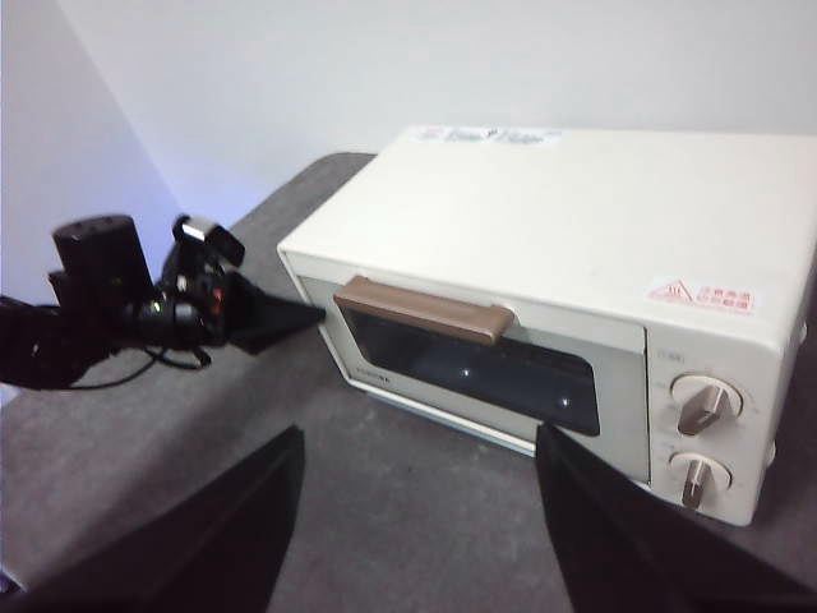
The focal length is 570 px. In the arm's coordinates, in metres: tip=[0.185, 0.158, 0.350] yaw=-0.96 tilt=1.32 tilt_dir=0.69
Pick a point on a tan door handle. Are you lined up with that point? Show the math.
Tan door handle: pixel (472, 322)
Spot straight below the gripper: below the picture
Offset right in the picture ≈ -0.004 m
Offset up in the picture ≈ 0.203 m
Picture right, in the arm's axes = (cos(yaw), sin(yaw)) = (cos(-0.96), sin(-0.96)) = (0.574, -0.819)
Picture up, in the arm's axes = (-sin(yaw), cos(yaw)) = (0.819, 0.574)
Move = offset right * picture right + offset up * picture up = -0.004 * (0.574, -0.819) + 0.203 * (0.819, 0.574) = (0.164, 0.120) m
Target = tip + move = (0.185, 0.158) + (0.164, 0.120) = (0.349, 0.278) m
Length of the move = sqrt(0.164^2 + 0.120^2) = 0.203 m
Lined up (within 0.02 m)? 0.203 >= 0.02, so no
